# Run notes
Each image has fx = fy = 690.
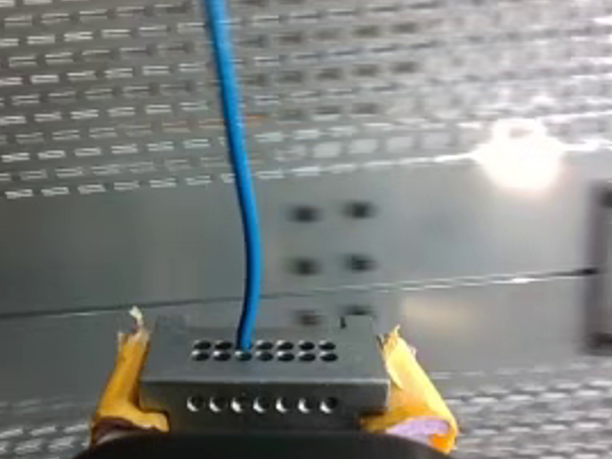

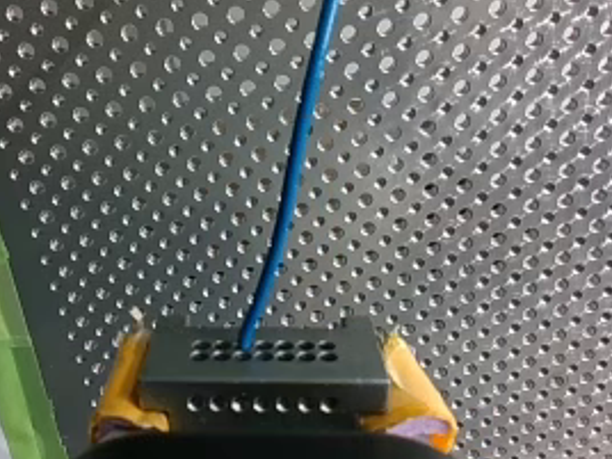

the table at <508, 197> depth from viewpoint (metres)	0.437
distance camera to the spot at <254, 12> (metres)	0.382
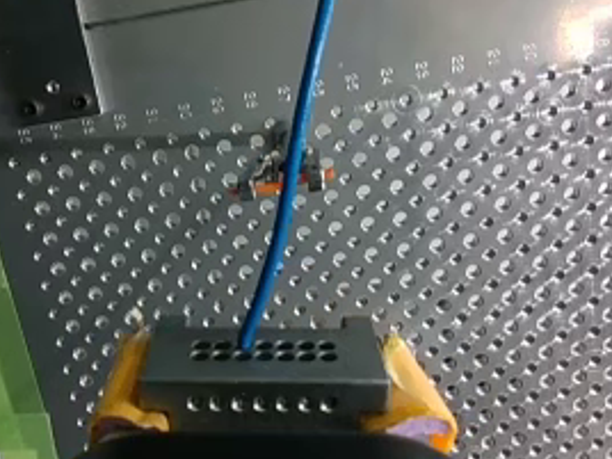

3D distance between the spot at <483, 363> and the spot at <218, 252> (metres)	0.187
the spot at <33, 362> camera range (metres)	0.448
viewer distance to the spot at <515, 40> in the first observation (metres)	0.379
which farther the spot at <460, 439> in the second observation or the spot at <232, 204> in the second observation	spot at <460, 439> in the second observation
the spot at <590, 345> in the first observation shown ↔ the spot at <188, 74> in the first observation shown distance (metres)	0.273
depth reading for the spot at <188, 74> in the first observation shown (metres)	0.372
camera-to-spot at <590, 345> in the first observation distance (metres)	0.406
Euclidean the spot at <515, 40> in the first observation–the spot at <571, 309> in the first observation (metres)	0.153
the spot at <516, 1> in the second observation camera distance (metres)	0.388
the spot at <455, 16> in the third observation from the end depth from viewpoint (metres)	0.376
